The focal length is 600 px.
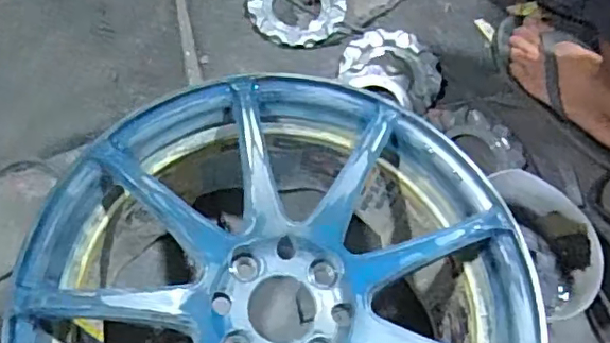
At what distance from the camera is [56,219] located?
0.51 metres

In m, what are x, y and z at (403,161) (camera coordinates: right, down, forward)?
(0.097, -0.009, 0.598)

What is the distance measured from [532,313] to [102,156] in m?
0.40

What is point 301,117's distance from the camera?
605mm

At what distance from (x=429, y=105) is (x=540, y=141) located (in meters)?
0.15

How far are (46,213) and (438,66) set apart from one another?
547 millimetres

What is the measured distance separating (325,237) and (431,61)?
392mm

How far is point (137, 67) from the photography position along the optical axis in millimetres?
792

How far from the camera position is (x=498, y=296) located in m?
0.54

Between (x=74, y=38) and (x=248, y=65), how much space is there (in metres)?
0.24

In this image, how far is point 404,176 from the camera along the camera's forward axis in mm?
606

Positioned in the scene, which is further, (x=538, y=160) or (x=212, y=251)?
(x=538, y=160)

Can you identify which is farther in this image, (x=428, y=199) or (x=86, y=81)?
(x=86, y=81)

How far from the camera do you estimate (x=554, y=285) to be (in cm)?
70.2

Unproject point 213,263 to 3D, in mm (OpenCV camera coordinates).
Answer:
(-78, 78, 511)

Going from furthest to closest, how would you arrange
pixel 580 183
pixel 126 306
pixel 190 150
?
pixel 580 183 → pixel 190 150 → pixel 126 306

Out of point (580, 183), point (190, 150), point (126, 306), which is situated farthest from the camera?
point (580, 183)

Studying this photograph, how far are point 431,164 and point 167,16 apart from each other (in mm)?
452

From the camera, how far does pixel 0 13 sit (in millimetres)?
814

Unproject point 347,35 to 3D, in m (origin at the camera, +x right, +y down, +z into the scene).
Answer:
(0.059, -0.190, 0.841)

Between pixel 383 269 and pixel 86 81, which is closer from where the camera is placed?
pixel 383 269

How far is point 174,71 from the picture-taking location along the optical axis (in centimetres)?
79.8

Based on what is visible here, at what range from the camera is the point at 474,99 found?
0.83m
